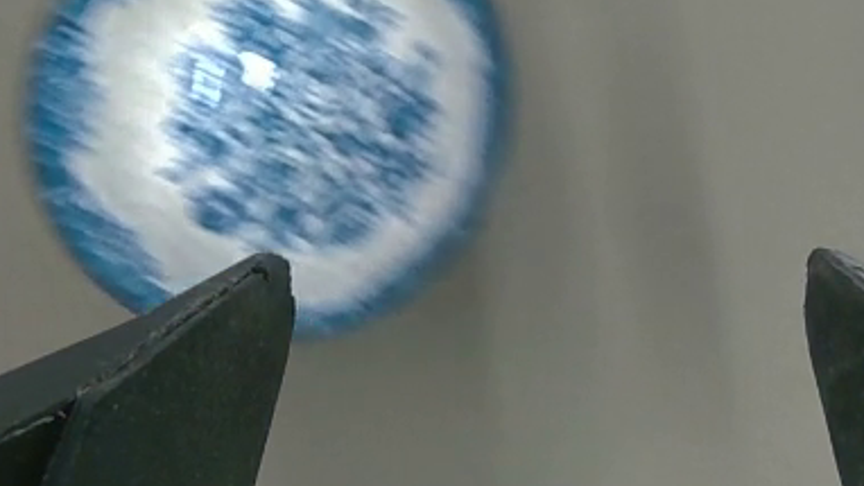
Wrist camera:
the blue-and-white bowl @ (268, 96) less than 30 centimetres from the end effector fingertips Answer: yep
